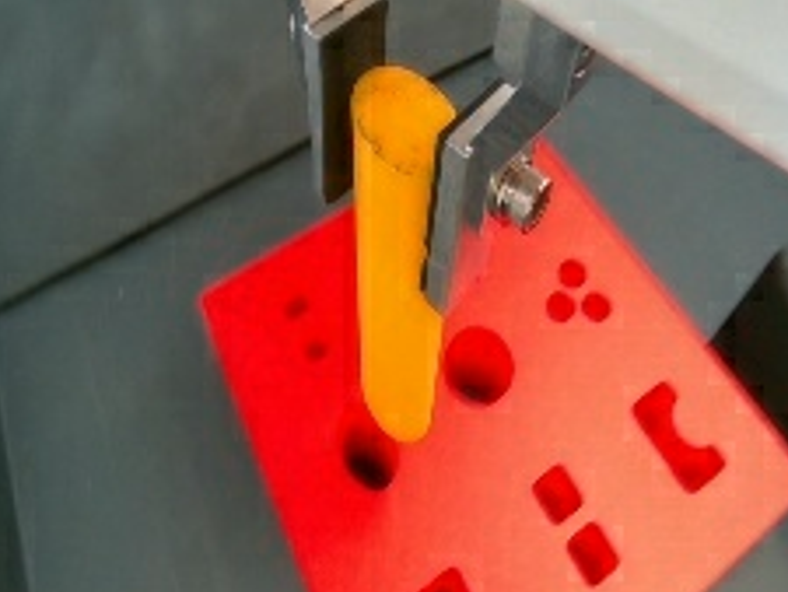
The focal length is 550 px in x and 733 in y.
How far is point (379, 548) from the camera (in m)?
0.253
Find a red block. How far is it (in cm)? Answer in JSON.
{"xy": [586, 467], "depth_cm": 26.7}
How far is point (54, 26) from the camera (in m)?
0.348
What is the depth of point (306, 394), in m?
0.286
